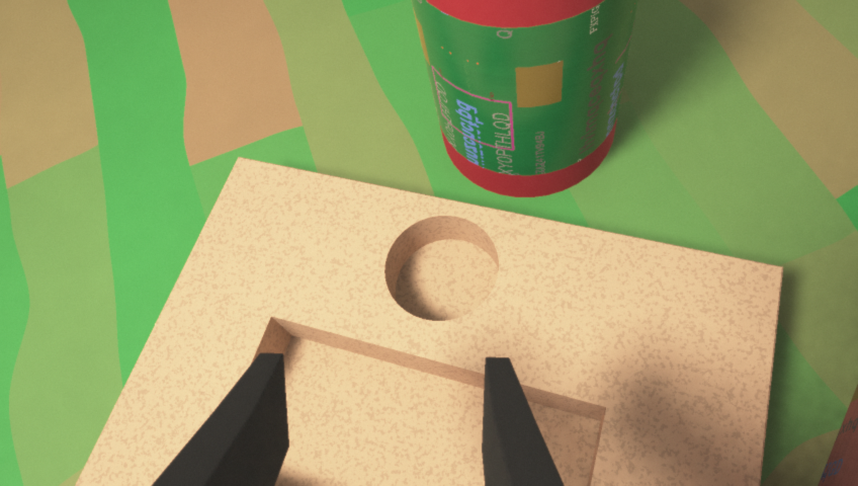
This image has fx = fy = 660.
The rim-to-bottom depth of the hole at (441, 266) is 17 millimeters.
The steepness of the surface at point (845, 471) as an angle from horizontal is 90°.
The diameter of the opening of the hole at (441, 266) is 35 millimeters.
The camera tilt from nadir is 27°.
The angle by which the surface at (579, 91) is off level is 90°.
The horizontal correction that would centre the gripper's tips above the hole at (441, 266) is 55 millimeters.
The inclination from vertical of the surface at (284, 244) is 90°.
